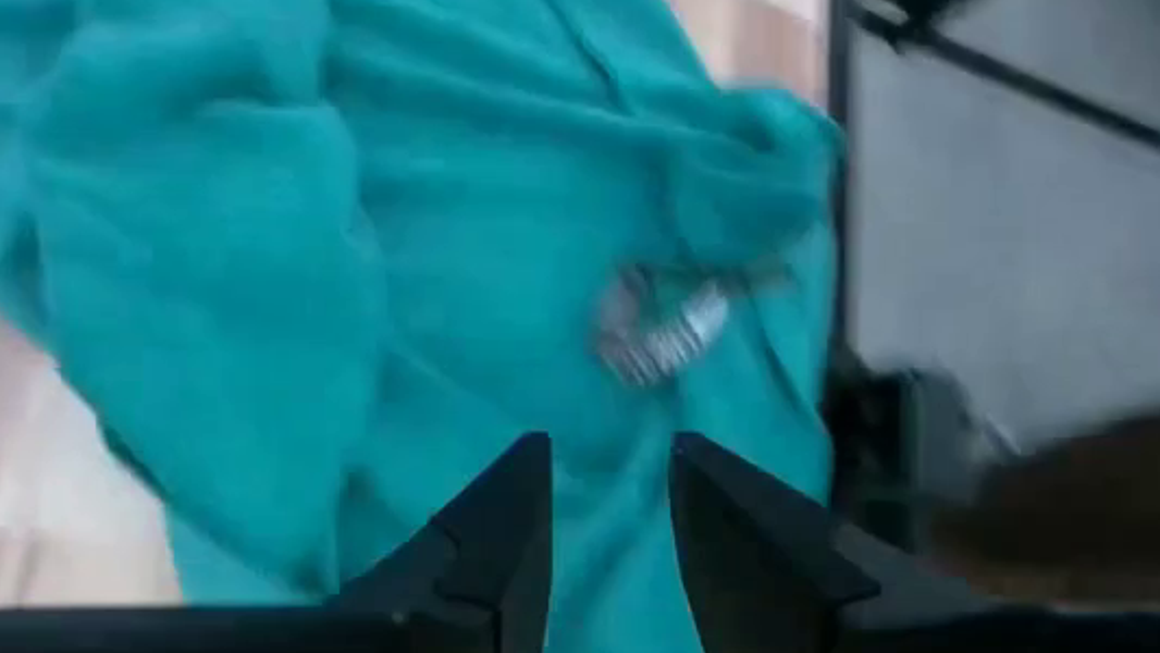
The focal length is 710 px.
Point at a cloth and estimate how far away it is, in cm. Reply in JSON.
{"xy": [294, 170], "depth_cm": 23.4}
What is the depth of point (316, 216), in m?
0.23
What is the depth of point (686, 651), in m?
0.26
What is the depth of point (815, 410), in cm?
29.4
